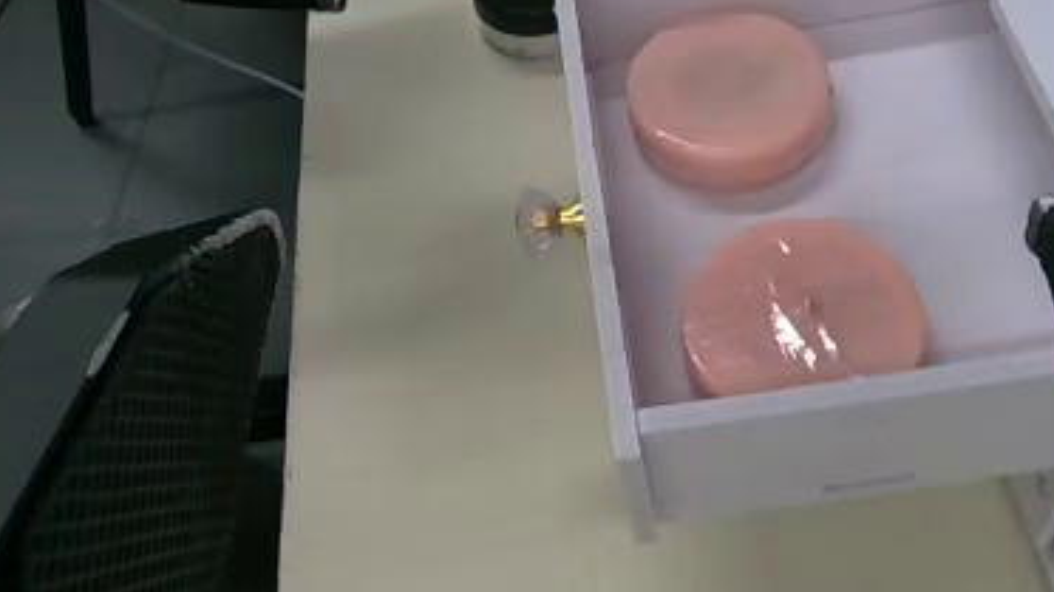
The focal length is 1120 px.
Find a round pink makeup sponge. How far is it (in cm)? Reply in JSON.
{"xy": [800, 304], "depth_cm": 25.3}
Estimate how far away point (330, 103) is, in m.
0.431
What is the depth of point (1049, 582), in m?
0.293
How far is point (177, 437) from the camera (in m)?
0.077
